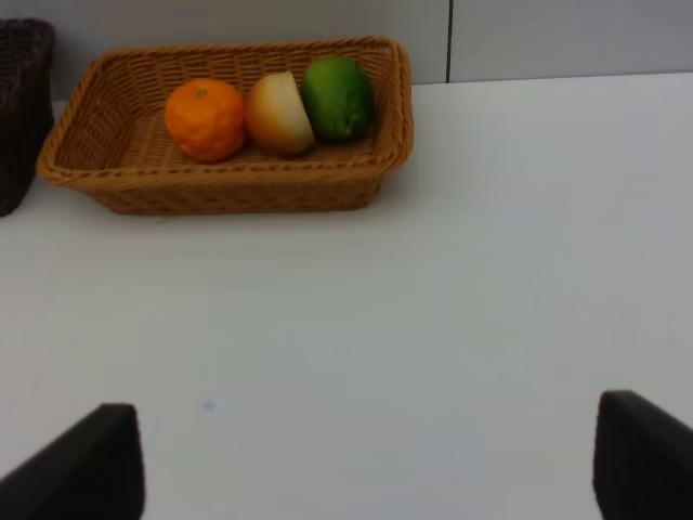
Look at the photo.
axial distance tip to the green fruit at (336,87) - 44.0 cm
